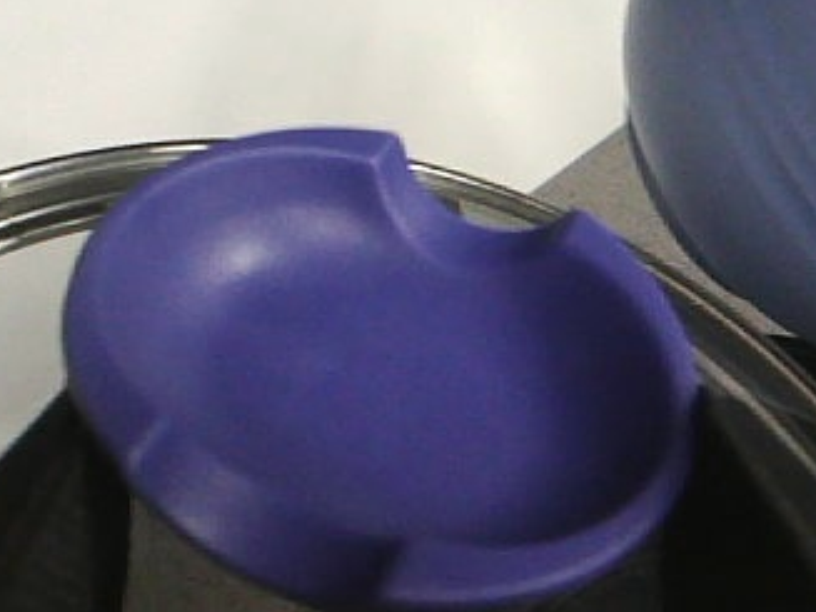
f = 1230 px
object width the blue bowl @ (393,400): 5.9 centimeters
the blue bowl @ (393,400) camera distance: 12.3 centimeters
